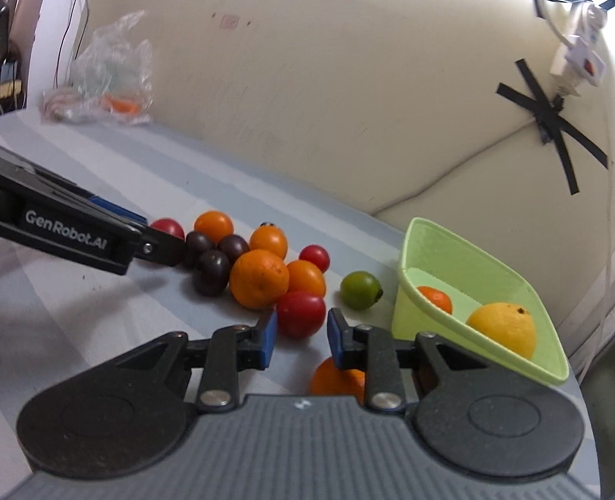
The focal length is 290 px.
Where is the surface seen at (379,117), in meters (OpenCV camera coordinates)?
(0.102, -0.185, 0.366)

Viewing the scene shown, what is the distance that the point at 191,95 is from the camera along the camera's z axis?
441mm

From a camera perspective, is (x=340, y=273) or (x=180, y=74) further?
(x=180, y=74)

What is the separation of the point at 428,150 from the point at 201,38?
16.82 inches

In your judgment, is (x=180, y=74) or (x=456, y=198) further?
(x=180, y=74)

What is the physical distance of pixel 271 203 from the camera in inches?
12.99

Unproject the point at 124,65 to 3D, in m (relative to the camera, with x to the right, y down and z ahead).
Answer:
(-0.354, -0.360, 0.393)

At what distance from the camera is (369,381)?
6.6 centimetres

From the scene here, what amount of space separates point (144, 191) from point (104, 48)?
0.44 metres

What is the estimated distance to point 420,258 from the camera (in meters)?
0.31

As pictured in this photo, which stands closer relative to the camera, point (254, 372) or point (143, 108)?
point (254, 372)

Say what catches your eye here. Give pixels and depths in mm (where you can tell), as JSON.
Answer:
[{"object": "green basket", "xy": [425, 237], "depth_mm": 298}, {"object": "small orange", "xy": [435, 300]}, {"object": "clear plastic bag", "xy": [110, 83]}, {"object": "yellow citrus", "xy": [501, 328], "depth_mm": 169}]

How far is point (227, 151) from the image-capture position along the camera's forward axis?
451 mm

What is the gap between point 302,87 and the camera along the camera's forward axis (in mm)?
381

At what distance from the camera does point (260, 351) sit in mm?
96

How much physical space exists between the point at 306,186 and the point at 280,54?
8.49 inches

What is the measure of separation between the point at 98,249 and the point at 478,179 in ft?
1.41

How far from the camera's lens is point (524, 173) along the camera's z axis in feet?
1.05
